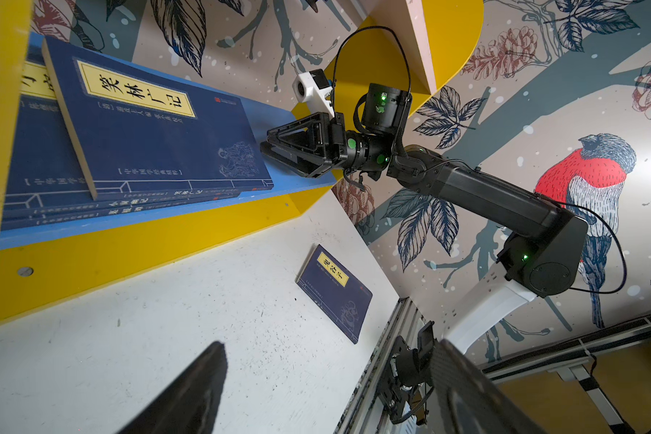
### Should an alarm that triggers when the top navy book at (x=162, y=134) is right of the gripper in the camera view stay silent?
yes

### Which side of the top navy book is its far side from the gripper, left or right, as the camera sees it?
left

